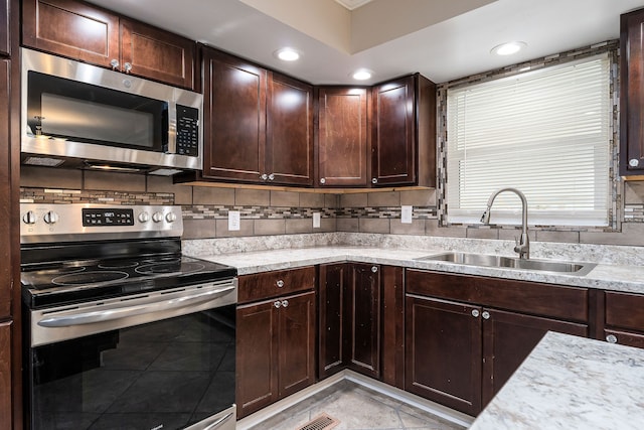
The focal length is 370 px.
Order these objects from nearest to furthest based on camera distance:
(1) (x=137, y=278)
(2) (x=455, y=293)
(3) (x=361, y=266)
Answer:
(1) (x=137, y=278) → (2) (x=455, y=293) → (3) (x=361, y=266)

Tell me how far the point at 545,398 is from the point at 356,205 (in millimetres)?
2584

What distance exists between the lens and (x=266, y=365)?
1.92 metres

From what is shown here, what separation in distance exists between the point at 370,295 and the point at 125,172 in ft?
5.12

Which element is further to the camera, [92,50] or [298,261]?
[298,261]

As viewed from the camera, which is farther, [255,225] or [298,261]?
[255,225]

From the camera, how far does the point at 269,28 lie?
1.86 metres

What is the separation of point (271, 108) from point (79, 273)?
4.58 ft

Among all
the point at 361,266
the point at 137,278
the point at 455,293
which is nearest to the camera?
the point at 137,278

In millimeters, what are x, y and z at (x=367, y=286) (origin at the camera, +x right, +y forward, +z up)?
(282, 2262, -440)

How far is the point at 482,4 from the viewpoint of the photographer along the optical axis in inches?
64.9

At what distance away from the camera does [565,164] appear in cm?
218

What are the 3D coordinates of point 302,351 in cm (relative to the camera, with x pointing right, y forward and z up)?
(-11, 211, -79)

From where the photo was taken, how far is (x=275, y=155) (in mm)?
2359

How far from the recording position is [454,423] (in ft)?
6.46

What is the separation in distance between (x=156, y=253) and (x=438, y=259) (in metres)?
1.71

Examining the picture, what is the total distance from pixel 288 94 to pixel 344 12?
603mm

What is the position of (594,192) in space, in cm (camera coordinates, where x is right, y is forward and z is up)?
(154, 207, 12)

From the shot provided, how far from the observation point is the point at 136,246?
1.96 meters

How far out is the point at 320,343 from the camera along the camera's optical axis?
2211 millimetres

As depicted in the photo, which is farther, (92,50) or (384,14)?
(384,14)

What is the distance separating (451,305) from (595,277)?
0.64m

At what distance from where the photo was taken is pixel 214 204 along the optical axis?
2367 millimetres
